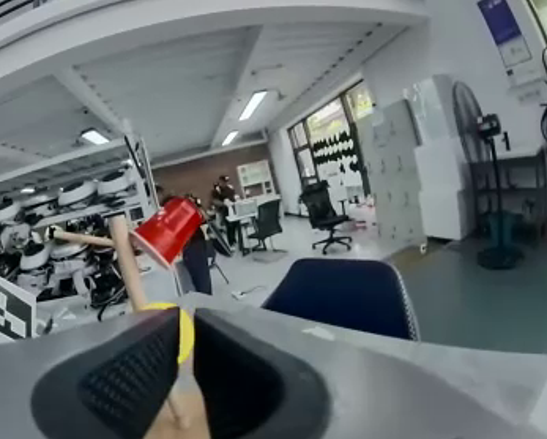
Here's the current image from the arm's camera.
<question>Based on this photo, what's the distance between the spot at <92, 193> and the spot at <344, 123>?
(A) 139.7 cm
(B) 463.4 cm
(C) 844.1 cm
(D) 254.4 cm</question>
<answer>B</answer>
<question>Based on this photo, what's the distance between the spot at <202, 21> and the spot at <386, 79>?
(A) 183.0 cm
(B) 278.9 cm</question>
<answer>B</answer>
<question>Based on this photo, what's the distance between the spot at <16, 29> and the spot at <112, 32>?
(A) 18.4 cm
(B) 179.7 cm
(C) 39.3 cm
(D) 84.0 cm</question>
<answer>D</answer>
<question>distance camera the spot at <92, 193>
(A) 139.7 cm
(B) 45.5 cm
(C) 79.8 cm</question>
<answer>A</answer>
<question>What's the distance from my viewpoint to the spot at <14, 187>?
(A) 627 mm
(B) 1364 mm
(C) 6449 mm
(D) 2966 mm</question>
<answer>B</answer>
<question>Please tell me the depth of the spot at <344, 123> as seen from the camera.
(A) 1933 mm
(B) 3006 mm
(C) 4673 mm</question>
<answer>C</answer>
